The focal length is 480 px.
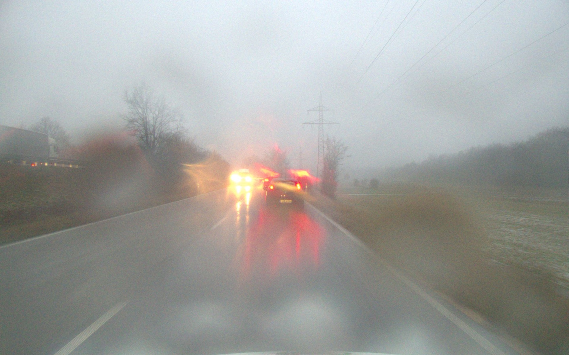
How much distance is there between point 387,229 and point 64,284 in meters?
9.19

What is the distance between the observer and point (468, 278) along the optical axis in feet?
23.2

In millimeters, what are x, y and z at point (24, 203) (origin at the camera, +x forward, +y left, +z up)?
(30247, 16736, -1729)

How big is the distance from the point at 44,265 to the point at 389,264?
5.96 meters

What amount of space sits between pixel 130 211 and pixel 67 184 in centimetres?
2328

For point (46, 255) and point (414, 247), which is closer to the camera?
point (46, 255)

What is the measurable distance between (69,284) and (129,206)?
55.1ft

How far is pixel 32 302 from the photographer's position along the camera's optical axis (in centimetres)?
583

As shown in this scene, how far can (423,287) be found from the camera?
6.77 metres

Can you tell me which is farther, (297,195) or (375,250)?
(297,195)

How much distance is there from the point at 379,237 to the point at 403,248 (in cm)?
181

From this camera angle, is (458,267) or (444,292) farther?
(458,267)

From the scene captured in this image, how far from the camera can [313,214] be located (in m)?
19.5

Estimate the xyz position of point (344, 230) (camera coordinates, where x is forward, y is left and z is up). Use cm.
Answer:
(1412, -162, -156)

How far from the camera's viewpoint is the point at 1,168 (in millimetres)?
31771

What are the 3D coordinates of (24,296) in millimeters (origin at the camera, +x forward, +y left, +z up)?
(5920, 3274, -1441)

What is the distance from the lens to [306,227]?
19.6 metres

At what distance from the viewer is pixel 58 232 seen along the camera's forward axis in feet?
41.6

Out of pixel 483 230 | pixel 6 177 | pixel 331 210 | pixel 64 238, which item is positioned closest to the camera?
pixel 64 238

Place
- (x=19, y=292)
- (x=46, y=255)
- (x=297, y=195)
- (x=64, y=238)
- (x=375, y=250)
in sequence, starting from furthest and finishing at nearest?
(x=297, y=195) > (x=64, y=238) > (x=375, y=250) > (x=46, y=255) > (x=19, y=292)

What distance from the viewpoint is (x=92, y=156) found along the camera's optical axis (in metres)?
77.5

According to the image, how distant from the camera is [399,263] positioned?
28.8 ft

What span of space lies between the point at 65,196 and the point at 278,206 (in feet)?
78.8
